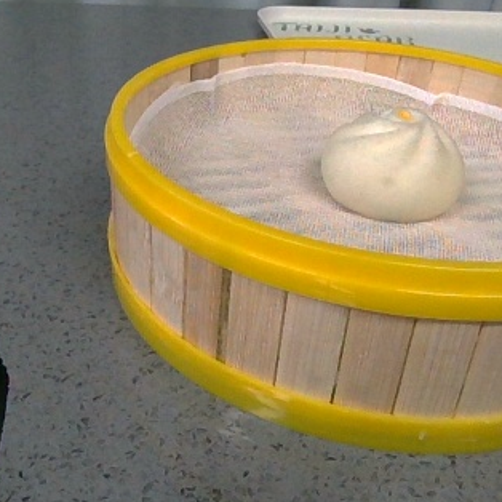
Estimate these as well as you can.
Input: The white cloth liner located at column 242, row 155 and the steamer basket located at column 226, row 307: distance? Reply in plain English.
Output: roughly 12.8 centimeters
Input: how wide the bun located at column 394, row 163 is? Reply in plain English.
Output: 5.8 centimeters wide.
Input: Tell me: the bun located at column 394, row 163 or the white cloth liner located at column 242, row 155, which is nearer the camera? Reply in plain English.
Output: Should be the bun.
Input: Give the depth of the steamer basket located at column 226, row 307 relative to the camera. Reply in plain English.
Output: About 19.2 centimeters.
